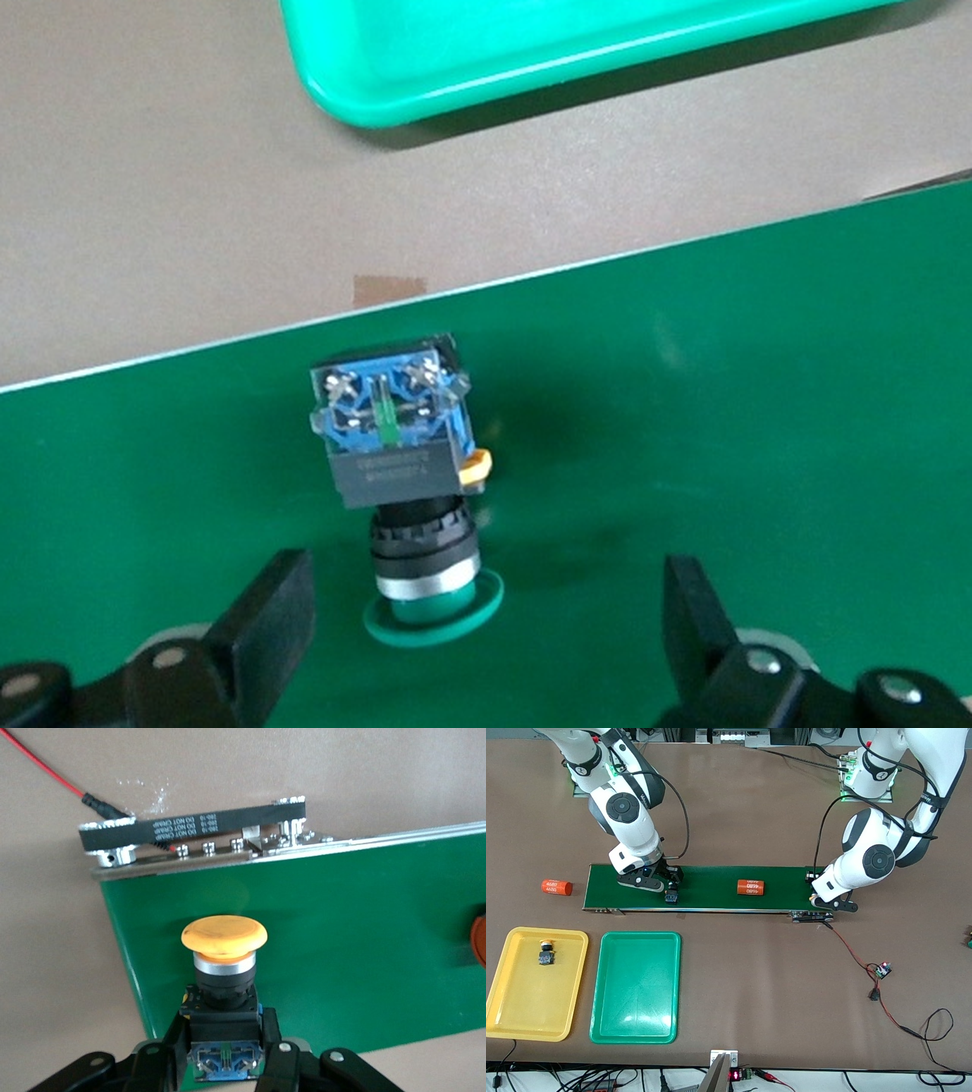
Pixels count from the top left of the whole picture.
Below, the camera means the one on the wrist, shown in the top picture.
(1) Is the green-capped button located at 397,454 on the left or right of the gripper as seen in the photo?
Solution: left
